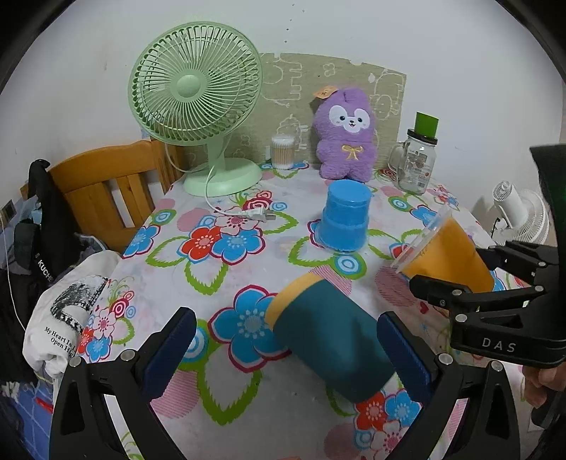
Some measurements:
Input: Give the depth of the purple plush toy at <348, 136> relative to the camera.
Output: 39.1 centimetres
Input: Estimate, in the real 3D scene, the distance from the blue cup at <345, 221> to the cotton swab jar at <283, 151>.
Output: 29.1 centimetres
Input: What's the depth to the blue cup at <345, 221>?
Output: 24.8 centimetres
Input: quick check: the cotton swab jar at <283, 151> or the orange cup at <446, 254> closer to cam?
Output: the orange cup
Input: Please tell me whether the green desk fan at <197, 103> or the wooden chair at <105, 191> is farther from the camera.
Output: the wooden chair
